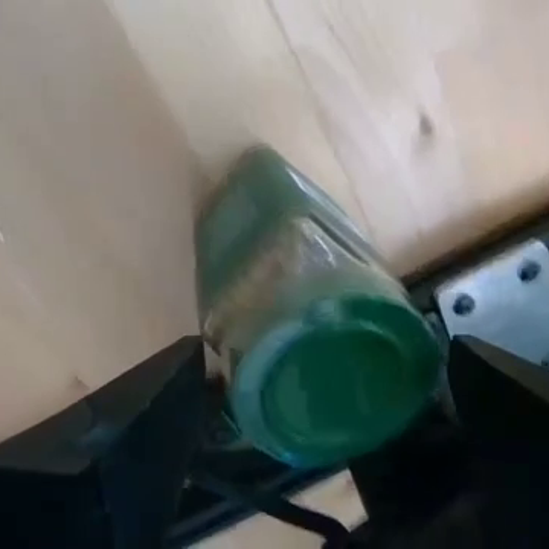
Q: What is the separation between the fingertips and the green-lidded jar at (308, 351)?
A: approx. 1.4 cm
